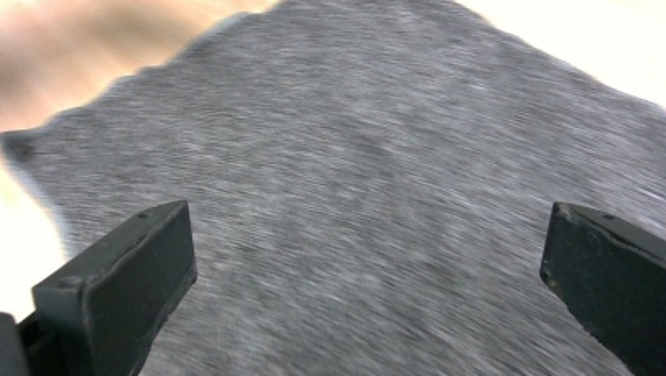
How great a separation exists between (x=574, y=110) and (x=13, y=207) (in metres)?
0.29

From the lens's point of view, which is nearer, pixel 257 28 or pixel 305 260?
pixel 305 260

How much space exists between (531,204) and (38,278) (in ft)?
0.73

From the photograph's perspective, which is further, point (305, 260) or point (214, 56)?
point (214, 56)

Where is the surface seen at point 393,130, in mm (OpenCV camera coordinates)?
(32, -30, 187)

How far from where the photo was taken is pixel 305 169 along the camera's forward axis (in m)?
0.18

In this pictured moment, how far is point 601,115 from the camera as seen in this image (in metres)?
0.18

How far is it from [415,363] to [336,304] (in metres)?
0.04

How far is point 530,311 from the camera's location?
0.453ft

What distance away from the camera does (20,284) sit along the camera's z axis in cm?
15.5

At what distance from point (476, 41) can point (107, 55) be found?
0.777 feet

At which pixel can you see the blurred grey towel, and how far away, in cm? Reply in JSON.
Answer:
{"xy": [357, 156], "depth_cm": 17.9}

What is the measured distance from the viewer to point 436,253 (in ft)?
0.50

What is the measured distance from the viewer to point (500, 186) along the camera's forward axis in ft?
0.55

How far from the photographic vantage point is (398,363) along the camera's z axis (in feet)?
0.43

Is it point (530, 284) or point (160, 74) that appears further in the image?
point (160, 74)

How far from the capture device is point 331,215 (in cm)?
16.3

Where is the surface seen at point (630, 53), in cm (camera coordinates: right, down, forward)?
(17.5, -7.9, 20.8)
